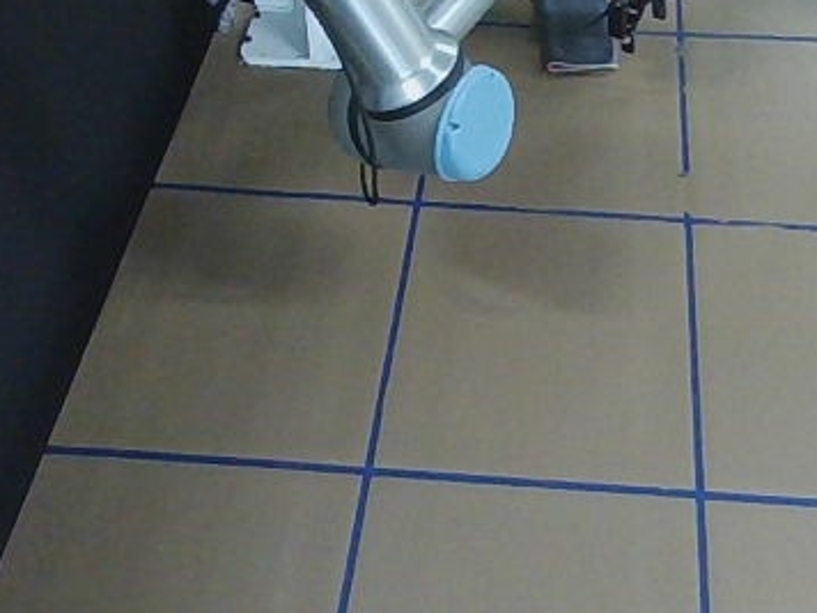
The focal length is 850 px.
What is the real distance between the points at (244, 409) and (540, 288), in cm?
41.5
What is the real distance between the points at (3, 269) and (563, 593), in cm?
79.8
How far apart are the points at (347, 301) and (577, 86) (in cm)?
52.5
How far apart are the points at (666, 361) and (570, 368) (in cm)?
12.7
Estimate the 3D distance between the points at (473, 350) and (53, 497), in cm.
52.7
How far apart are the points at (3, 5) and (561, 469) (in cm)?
86.7
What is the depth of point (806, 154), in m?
1.306
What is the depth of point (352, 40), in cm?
76.8
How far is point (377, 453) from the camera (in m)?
1.031
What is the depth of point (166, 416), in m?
1.059
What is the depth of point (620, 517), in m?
0.989
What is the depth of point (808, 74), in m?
1.410
